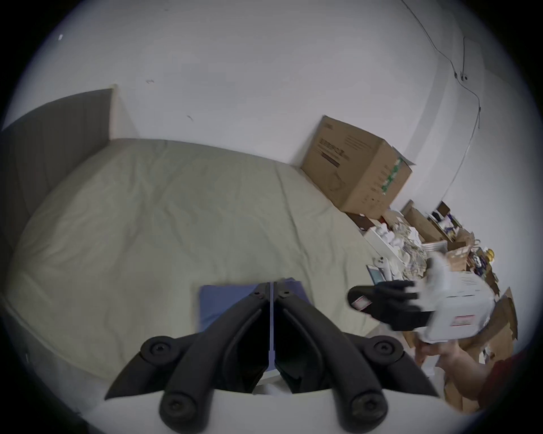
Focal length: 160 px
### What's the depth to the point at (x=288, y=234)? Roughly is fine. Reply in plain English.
Maybe 54 centimeters.

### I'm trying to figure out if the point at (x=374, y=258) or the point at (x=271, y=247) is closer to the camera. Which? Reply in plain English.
The point at (x=271, y=247), I think.

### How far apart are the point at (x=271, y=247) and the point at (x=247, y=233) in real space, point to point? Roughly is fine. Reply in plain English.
roughly 8 centimeters

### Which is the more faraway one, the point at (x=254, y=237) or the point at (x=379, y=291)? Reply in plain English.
The point at (x=254, y=237) is the farther one.

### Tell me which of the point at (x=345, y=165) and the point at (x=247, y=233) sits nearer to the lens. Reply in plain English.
Looks like the point at (x=247, y=233).

